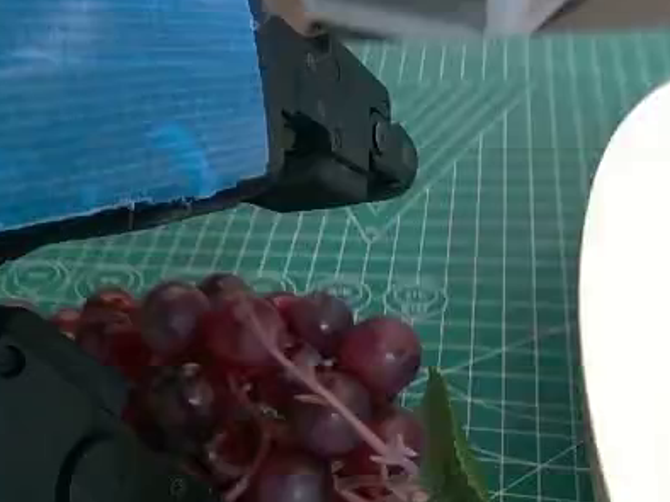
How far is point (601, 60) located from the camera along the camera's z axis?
0.319 meters

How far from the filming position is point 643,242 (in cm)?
18.4

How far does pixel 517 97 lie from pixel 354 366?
0.204 metres

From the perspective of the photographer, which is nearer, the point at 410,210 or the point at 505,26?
the point at 410,210

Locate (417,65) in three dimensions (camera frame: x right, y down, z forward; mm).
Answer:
(39, -88, 336)

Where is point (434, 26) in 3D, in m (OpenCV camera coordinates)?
(0.261, -0.595, 1.874)

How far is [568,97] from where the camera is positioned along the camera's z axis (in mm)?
302

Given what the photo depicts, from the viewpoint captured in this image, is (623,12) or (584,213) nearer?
(584,213)

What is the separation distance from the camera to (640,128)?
0.183 meters

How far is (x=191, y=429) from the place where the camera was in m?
0.128

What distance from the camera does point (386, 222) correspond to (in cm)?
25.8

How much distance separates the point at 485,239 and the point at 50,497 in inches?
7.56

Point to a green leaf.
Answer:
(441, 501)

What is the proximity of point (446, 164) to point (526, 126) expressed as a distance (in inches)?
1.57

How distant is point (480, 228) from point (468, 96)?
8.7cm

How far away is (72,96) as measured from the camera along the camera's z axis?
0.061 meters

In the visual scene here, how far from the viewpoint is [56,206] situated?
0.060 meters
